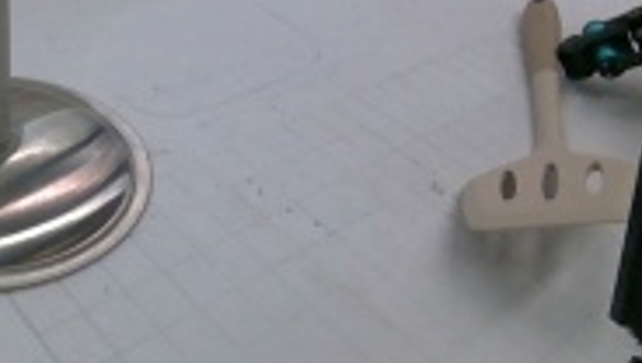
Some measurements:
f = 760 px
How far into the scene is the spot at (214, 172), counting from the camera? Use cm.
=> 36.6
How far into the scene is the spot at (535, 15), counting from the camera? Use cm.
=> 55.6
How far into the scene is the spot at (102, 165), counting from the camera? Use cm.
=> 34.4
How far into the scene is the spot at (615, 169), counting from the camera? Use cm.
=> 36.6
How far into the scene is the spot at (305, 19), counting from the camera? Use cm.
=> 51.0
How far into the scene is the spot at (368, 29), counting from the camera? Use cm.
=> 51.7
